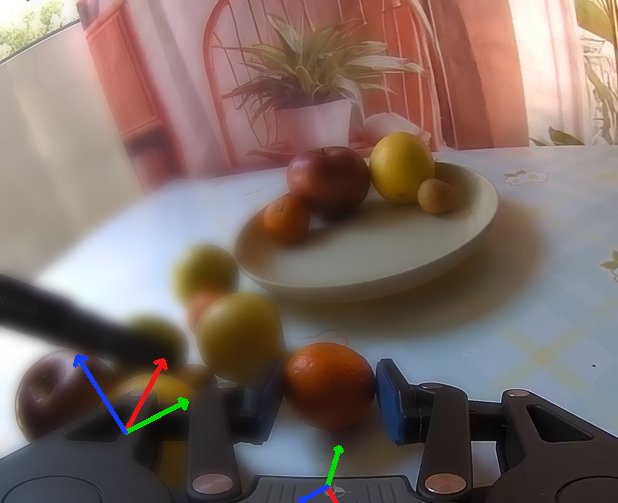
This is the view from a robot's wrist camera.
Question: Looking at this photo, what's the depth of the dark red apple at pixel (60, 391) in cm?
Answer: approximately 14.3 centimetres

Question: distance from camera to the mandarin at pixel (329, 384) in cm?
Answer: approximately 12.1 centimetres

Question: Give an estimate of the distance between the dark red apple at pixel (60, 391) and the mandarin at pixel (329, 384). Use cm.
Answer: approximately 12.1 centimetres

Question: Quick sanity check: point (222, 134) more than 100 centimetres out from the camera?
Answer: no

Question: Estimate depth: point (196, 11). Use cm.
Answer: approximately 59.1 centimetres

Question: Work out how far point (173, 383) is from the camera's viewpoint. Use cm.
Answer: approximately 13.4 centimetres

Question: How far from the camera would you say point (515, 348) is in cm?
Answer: approximately 16.4 centimetres

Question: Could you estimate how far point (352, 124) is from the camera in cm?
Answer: approximately 59.4 centimetres

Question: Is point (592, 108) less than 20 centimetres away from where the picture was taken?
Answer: no

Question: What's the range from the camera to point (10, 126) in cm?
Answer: approximately 84.0 centimetres

